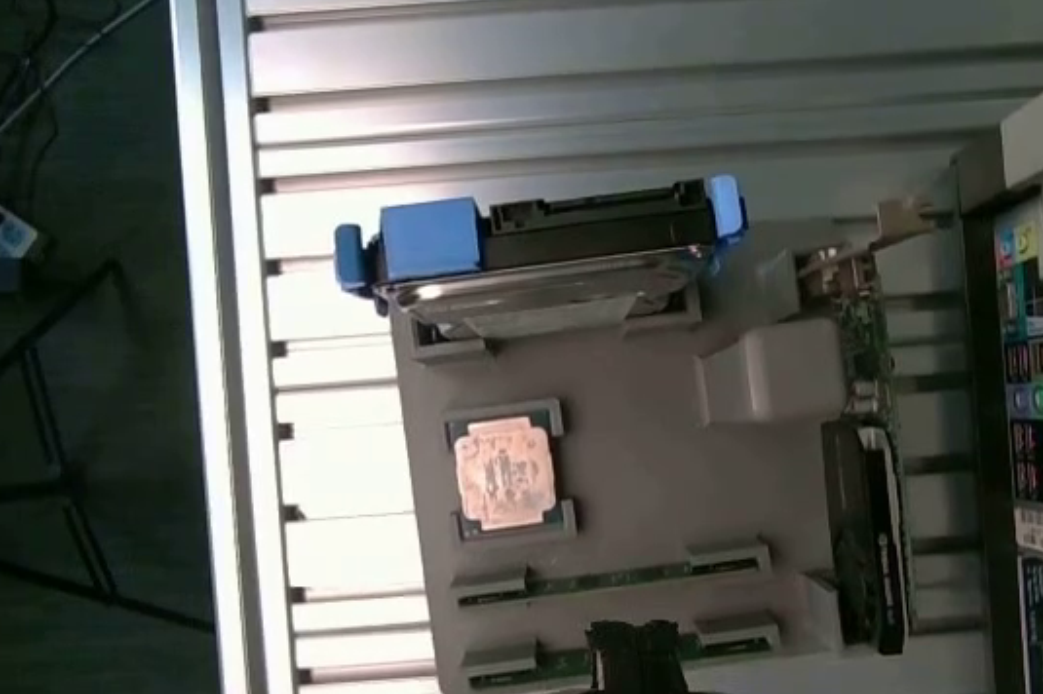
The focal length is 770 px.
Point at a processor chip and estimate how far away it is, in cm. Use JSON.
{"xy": [505, 476], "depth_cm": 34.9}
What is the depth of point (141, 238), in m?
1.173
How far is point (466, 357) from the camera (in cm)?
34.9
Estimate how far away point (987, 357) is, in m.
0.357
